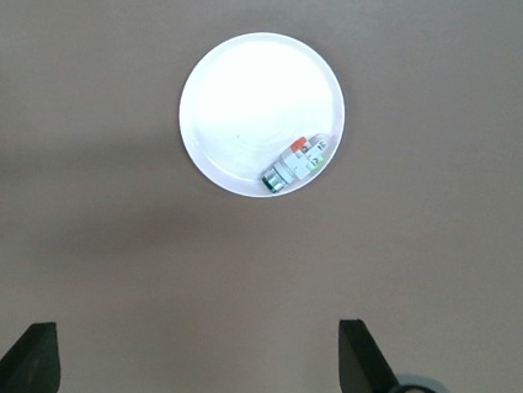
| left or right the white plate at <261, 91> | Right. |
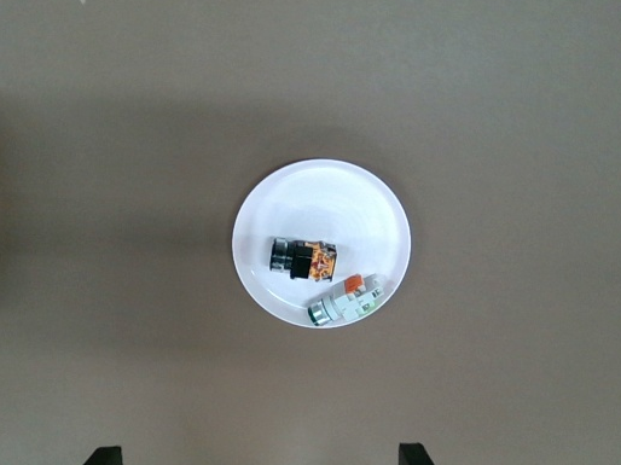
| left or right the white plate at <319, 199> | Right. |
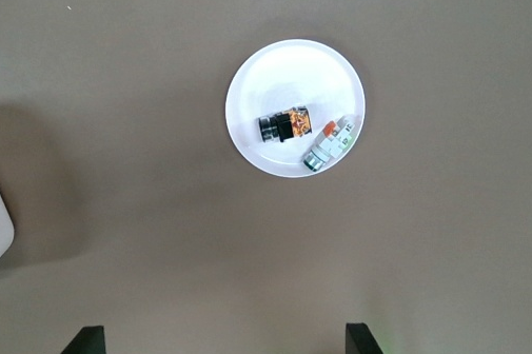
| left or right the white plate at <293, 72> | Right. |
